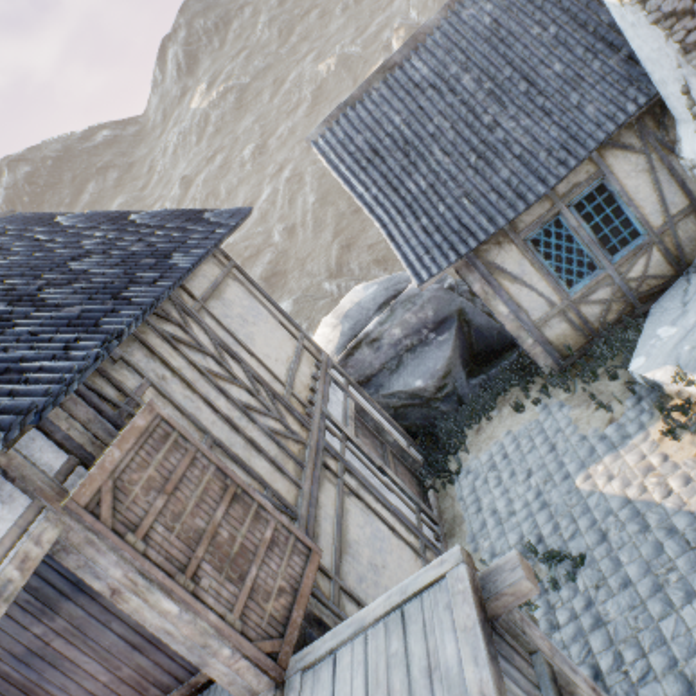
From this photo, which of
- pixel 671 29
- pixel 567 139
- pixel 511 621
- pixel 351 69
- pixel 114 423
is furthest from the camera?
pixel 351 69

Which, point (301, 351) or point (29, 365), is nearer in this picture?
point (29, 365)

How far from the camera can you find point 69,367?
4.17 m

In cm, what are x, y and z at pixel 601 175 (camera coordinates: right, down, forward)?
(406, -278, 902)

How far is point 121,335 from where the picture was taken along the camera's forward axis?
4950 millimetres

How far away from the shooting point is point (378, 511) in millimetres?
8200

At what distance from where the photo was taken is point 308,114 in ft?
202

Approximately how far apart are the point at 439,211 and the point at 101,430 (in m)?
6.48

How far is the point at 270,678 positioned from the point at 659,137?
902cm

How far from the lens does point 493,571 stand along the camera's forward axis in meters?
4.17

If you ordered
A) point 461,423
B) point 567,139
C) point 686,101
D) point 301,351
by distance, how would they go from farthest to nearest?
point 461,423, point 301,351, point 567,139, point 686,101

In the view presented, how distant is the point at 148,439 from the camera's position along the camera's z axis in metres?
4.83

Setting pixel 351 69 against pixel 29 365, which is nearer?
pixel 29 365

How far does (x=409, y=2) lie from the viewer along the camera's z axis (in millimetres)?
61899

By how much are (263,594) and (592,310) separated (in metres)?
7.56

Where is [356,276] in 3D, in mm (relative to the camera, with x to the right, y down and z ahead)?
(598, -4913, 38185)

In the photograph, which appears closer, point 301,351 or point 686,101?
point 686,101

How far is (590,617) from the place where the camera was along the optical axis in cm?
675

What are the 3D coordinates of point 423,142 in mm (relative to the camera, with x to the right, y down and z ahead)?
(1317, -3599, 9805)

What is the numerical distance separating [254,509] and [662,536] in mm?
4777

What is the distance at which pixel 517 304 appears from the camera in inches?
390

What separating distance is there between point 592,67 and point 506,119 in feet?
4.82

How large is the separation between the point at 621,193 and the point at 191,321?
22.9ft
